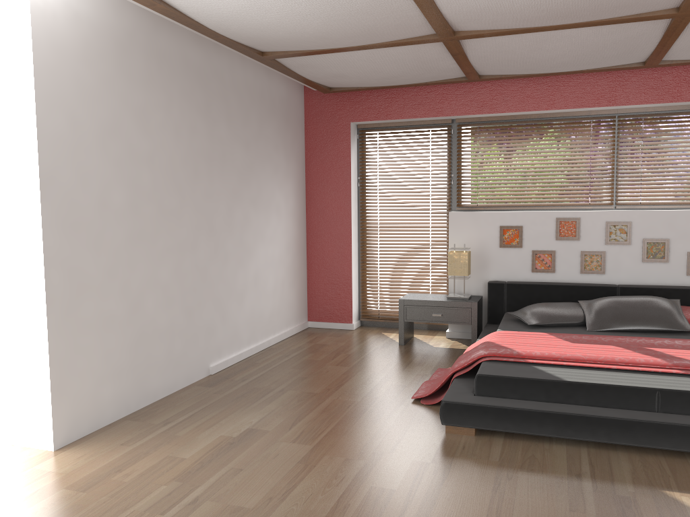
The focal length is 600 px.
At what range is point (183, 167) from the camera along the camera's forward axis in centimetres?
415

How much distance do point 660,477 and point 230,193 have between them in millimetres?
3454

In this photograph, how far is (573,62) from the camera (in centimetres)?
451

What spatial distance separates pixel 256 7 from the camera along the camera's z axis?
3244 millimetres

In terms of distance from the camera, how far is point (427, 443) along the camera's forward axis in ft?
10.4

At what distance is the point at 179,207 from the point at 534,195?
333cm

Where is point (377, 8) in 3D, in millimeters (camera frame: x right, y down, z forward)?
(180, -1382, 3300)

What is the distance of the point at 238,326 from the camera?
4914mm

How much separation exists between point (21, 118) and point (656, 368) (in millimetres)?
3635

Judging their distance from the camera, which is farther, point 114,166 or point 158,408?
point 158,408

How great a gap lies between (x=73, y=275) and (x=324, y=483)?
5.67 feet

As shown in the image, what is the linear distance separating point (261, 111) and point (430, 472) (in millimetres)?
3523

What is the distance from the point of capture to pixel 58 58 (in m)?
3.09

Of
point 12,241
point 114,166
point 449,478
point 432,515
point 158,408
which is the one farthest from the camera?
point 158,408

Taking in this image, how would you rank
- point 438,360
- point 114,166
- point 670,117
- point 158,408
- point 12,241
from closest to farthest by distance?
1. point 12,241
2. point 114,166
3. point 158,408
4. point 438,360
5. point 670,117

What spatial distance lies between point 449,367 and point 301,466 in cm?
205

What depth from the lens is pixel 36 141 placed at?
2.98m

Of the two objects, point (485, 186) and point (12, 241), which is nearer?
point (12, 241)

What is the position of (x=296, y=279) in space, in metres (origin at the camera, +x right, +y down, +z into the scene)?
(-0.49, 0.21, 6.02)

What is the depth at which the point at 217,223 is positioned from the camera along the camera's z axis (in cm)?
458

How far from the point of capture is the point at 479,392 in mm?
3355

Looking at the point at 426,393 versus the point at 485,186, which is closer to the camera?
the point at 426,393

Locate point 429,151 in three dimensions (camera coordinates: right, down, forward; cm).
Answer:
(84, -107, 597)
